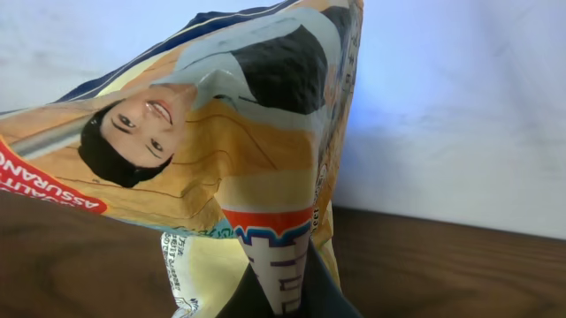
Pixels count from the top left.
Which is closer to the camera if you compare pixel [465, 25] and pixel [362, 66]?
Pixel [465, 25]
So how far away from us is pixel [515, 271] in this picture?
288 mm
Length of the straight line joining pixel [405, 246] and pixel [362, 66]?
209 mm
